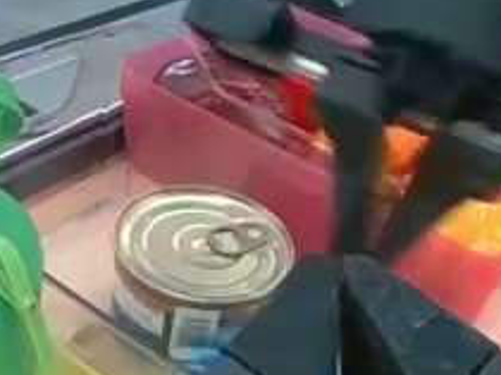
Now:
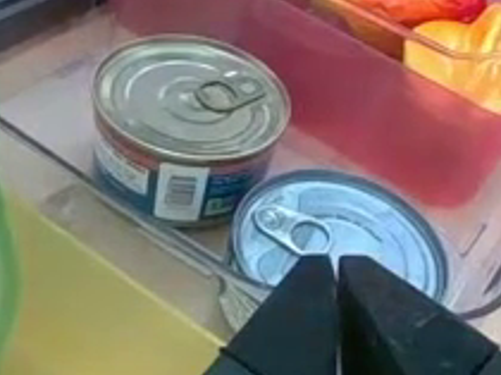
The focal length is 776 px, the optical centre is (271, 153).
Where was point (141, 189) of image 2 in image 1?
[158, 331]
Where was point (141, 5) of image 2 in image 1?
[157, 155]
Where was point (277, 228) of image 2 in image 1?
hidden
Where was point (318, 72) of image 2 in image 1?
[319, 217]
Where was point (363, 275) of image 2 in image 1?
on the gripper
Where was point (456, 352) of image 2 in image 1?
on the gripper
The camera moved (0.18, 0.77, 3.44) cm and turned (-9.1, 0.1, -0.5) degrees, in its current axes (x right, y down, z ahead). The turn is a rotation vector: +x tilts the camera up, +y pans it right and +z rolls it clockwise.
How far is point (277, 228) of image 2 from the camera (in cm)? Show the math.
Match in image 1: hidden, so can't triangulate
Depth ≈ 30.6 cm
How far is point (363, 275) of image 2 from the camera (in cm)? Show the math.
Match in image 1: it moves with the camera, so can't triangulate
Depth ≈ 9.6 cm
